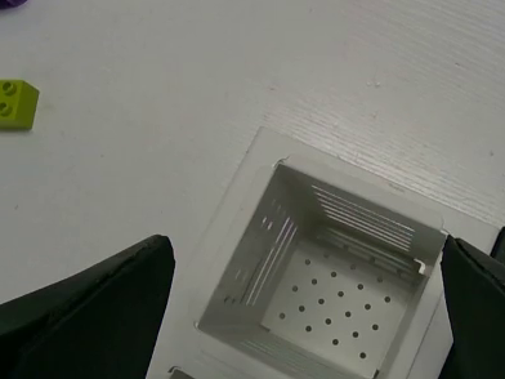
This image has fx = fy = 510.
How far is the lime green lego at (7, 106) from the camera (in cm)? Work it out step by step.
True size ~ 3.5 cm
Edge pixels: (7, 80), (7, 128)
Size in the image = 128 - 80 = 48 px
Distance = focal length * true size / size in the image = 510 * 3.5 / 48 = 37.2 cm
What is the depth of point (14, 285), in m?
0.349
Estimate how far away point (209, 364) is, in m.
0.192
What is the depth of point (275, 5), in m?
0.381
